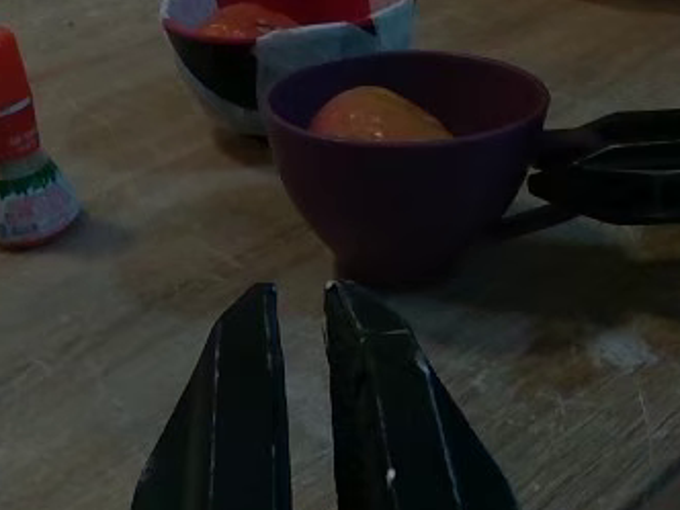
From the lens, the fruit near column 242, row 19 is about 41cm away.
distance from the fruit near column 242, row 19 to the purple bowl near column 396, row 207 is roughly 17cm
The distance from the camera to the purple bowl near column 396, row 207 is 27cm.
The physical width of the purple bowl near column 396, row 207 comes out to 8cm.
